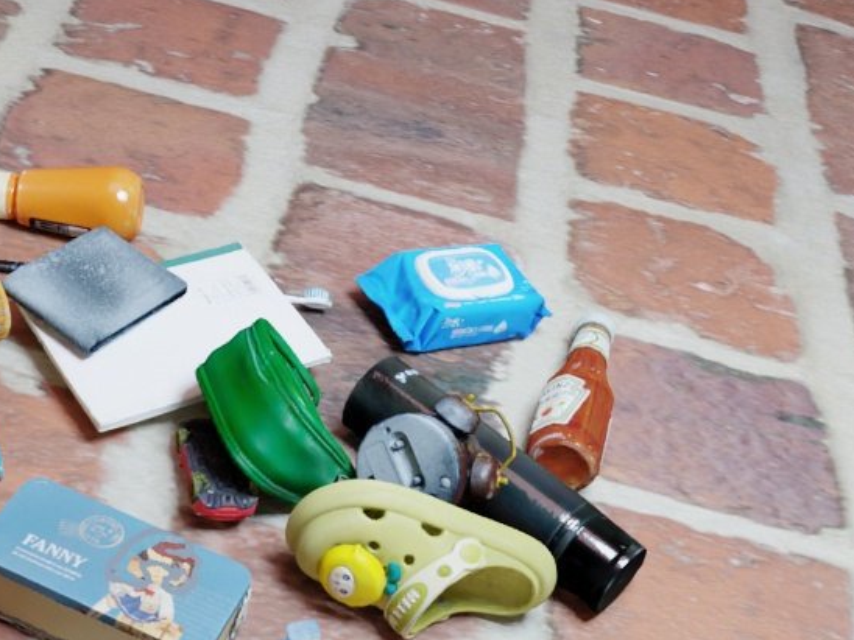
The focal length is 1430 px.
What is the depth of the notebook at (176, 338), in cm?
113.4
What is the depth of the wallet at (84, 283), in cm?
113.1
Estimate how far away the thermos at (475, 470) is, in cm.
107.4
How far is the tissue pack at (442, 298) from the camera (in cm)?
124.2
